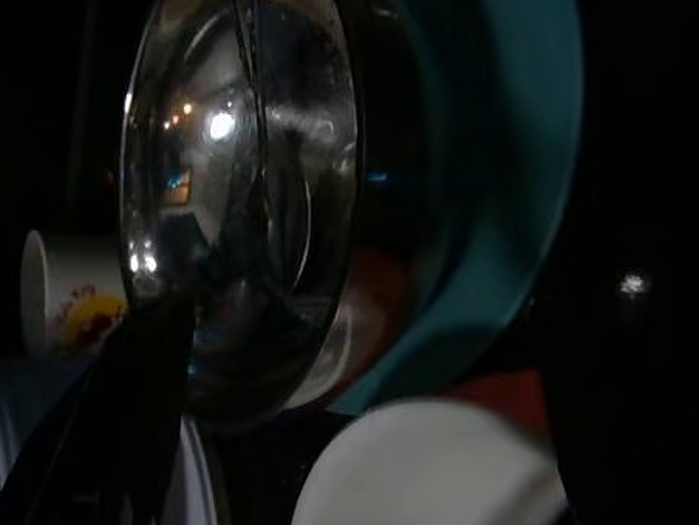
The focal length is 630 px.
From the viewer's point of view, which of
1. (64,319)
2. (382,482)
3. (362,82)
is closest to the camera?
(362,82)

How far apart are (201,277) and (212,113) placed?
58 mm

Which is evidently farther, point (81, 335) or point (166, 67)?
point (81, 335)

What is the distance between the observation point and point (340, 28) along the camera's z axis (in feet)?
0.428

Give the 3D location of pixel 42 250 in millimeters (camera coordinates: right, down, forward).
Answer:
(-185, -7, 364)

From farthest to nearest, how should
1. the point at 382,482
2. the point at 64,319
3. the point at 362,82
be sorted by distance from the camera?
the point at 64,319 > the point at 382,482 > the point at 362,82

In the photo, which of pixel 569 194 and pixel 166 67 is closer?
pixel 569 194

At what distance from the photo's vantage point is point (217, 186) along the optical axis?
8.53 inches

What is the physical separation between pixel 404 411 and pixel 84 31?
1.201 feet

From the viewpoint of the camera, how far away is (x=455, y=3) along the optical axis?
19.0cm

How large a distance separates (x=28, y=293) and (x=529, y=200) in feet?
1.067

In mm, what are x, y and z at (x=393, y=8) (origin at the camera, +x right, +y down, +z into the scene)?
(10, -58, 142)

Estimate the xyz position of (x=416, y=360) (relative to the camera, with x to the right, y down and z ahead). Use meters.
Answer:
(0.022, 0.032, 0.212)

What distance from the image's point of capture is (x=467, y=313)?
19.2 centimetres

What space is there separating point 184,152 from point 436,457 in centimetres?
13.8

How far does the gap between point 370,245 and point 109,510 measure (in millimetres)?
80

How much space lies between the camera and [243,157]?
0.668ft

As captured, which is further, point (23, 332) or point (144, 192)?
point (23, 332)

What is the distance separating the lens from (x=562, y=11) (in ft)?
0.508

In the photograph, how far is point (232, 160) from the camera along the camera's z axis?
209mm

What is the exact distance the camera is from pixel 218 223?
21.6cm

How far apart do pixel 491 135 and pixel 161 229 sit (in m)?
0.130

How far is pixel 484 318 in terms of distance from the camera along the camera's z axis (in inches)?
7.30
